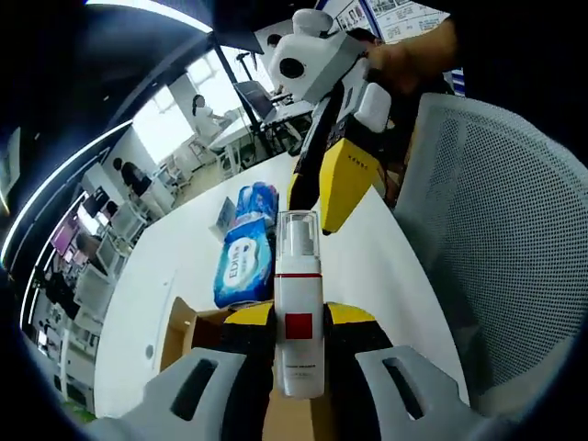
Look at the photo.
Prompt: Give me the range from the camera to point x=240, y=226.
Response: Close to 404 mm.

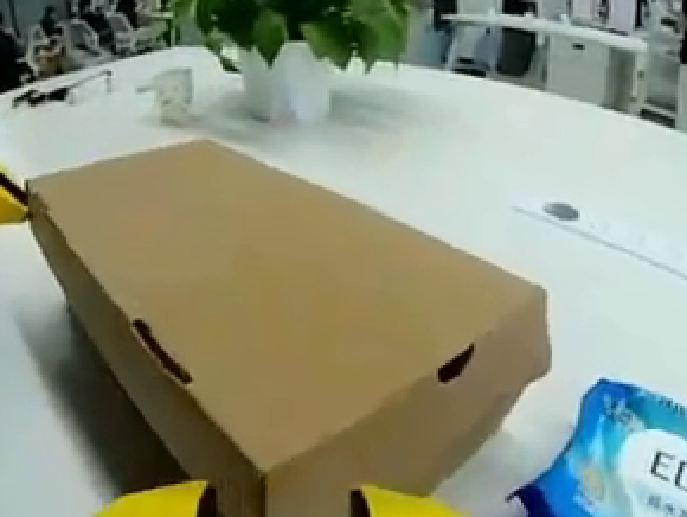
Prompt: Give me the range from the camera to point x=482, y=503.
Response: Close to 218 mm.

